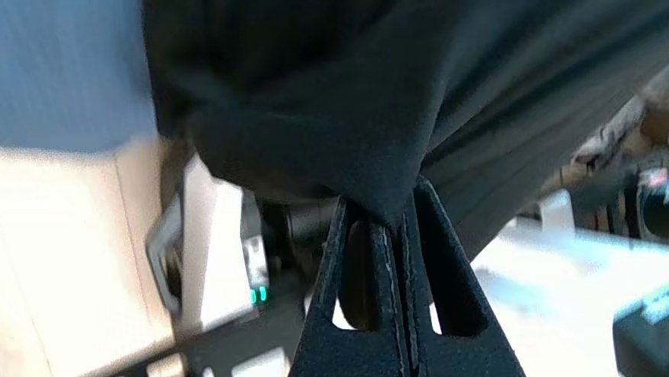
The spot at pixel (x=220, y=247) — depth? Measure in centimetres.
Approximately 74.2 centimetres.
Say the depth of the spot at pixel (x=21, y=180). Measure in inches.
Approximately 35.1 inches.
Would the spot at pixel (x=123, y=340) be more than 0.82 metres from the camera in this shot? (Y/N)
Y.
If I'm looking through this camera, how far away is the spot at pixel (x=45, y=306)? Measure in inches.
Approximately 37.6 inches.
